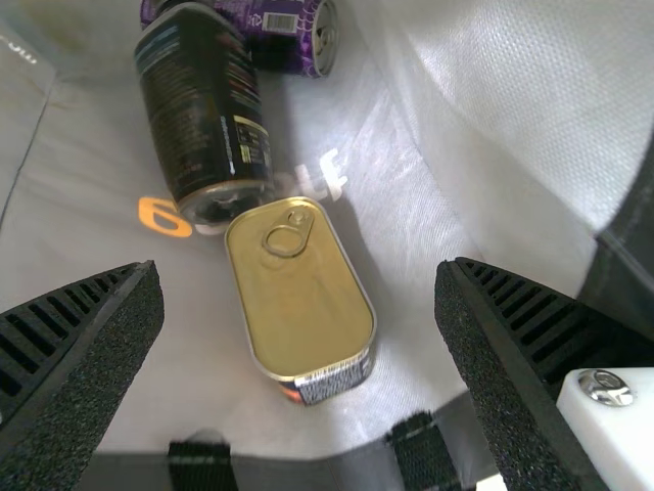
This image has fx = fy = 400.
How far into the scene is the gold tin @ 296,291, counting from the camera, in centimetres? Approximately 19.7 centimetres.
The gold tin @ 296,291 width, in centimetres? I'd estimate 5.8 centimetres.
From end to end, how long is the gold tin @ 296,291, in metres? close to 0.107 metres
